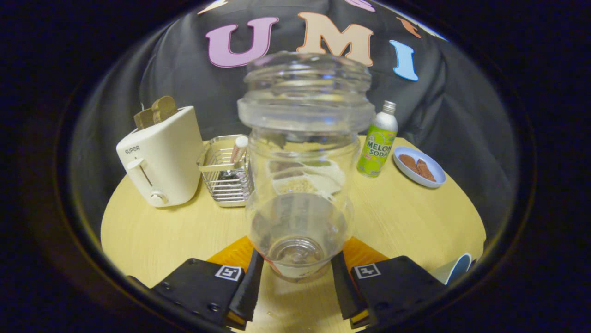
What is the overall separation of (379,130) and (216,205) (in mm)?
357

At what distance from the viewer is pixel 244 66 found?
1.342 ft

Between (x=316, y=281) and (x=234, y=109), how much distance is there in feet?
2.148

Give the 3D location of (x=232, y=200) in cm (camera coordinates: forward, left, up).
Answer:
(22.7, 11.1, -5.3)

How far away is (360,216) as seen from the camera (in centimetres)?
24.3

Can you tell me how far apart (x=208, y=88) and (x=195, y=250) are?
24.61 inches

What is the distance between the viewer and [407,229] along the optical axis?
209mm

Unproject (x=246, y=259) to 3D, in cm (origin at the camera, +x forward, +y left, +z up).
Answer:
(8.6, 3.8, -7.1)

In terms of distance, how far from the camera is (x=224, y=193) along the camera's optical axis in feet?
0.706

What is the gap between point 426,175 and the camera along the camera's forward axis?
1.123 ft

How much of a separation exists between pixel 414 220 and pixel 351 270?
25.7cm

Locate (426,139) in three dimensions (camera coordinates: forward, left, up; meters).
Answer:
(0.692, -0.805, 0.238)

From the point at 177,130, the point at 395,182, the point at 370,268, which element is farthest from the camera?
the point at 395,182

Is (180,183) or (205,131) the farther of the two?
(205,131)

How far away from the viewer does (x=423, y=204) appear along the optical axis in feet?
0.863

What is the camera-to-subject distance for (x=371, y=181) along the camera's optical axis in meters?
0.331

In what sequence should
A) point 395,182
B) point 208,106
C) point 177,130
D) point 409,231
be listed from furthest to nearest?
point 208,106 > point 395,182 > point 409,231 > point 177,130

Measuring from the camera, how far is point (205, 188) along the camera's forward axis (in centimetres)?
27.6

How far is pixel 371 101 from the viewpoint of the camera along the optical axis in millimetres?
595

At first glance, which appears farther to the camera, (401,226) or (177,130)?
(401,226)

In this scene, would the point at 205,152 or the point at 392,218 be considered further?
the point at 392,218

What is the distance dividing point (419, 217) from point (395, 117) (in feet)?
2.179

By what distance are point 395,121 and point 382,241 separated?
10.43 inches
